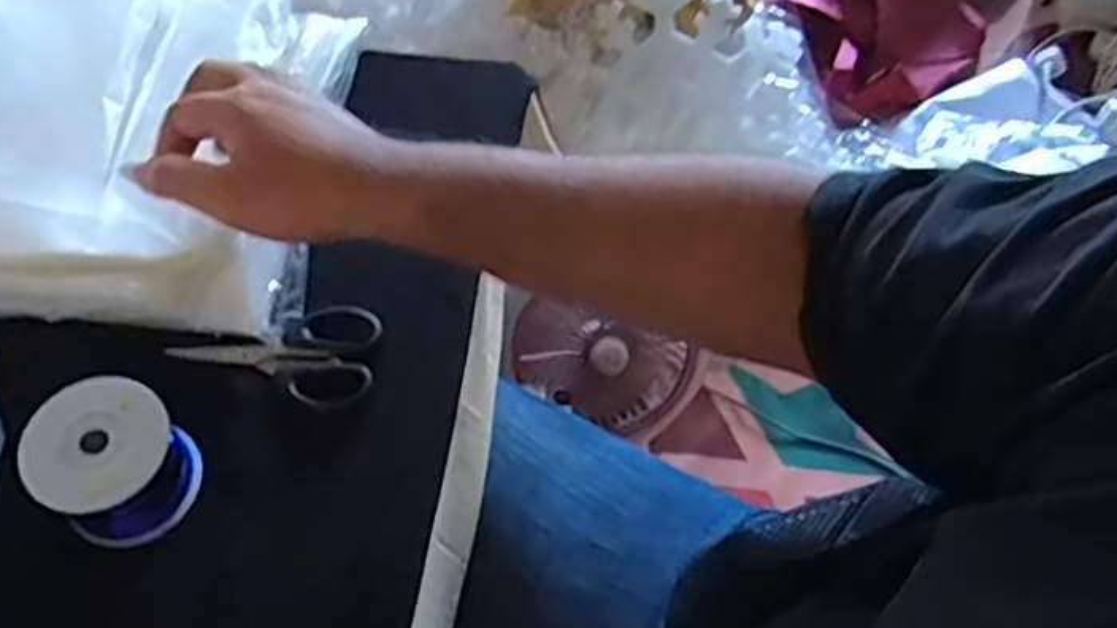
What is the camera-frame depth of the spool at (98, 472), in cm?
46.8
